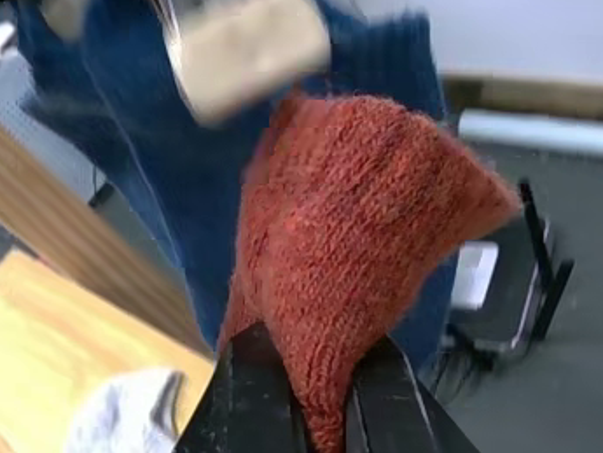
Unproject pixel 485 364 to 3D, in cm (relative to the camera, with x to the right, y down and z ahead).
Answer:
(25.3, 19.2, 96.1)

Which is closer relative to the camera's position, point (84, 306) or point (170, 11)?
point (170, 11)

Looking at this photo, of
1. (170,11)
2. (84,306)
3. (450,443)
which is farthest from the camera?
(84,306)

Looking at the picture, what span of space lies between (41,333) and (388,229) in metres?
0.42

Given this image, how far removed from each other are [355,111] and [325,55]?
2.0 centimetres

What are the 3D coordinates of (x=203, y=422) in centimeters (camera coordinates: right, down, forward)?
(-1.0, 2.0, 6.8)

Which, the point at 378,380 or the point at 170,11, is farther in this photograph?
the point at 170,11

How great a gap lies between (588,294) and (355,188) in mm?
988

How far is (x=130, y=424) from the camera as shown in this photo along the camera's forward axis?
343 millimetres

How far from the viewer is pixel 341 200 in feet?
0.25

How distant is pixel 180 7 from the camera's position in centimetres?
9.3

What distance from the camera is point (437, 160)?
0.255 feet

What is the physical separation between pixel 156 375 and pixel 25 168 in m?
0.17

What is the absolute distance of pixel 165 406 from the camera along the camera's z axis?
0.34 meters

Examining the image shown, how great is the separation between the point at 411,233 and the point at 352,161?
10 millimetres

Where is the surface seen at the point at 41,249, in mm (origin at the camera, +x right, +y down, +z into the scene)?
(-178, 15, 452)

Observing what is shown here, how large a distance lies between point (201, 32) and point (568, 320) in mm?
966

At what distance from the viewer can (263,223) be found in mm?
86

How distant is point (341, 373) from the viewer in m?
0.07

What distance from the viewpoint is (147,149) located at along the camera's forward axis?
0.454 feet

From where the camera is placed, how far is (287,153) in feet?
0.28

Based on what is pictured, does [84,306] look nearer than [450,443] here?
No

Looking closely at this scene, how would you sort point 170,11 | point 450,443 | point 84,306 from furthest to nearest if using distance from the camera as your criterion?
point 84,306
point 170,11
point 450,443
